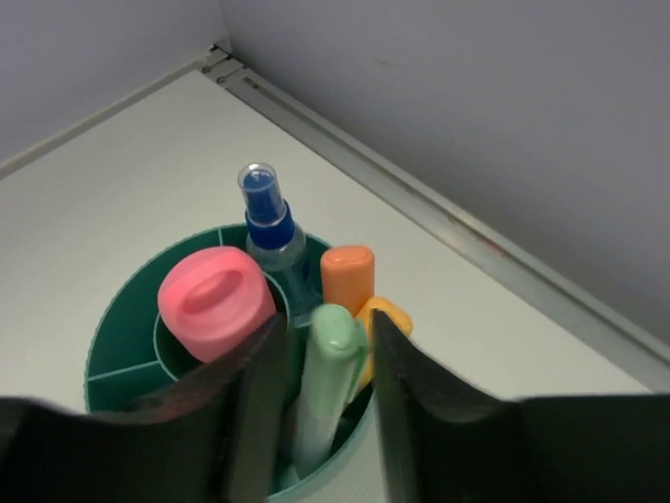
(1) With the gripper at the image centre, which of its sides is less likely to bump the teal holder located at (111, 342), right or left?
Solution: right
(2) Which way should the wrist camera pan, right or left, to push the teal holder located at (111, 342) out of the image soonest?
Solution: right
